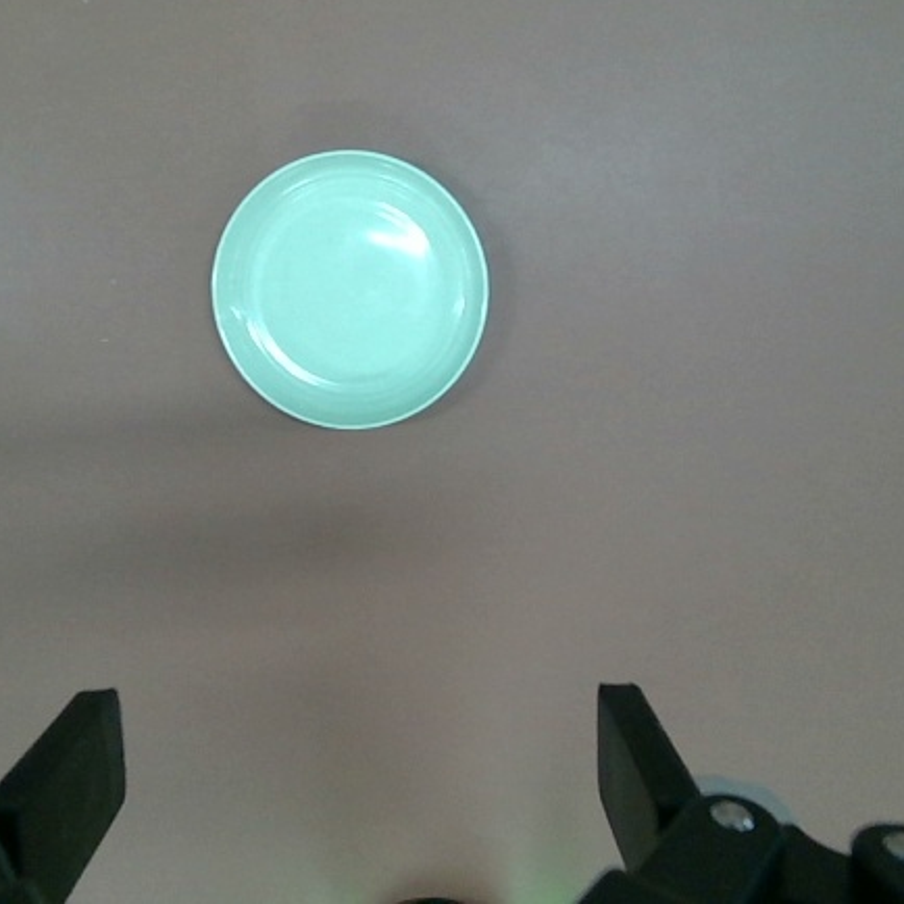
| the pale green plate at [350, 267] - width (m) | 0.197 |
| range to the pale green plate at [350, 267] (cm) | 59.7 |
